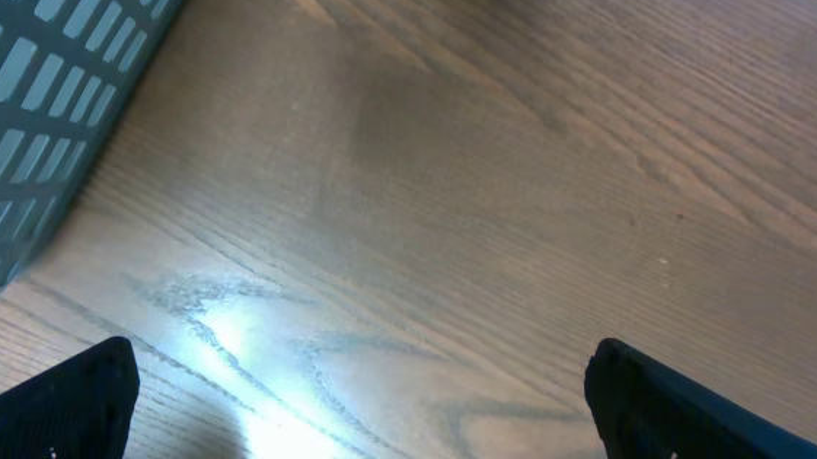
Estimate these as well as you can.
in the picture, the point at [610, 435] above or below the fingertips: below
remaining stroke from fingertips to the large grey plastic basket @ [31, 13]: 11.8 cm
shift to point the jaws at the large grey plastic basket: 12.3 cm to the left, 5.7 cm up
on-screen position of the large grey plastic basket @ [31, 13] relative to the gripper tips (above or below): above
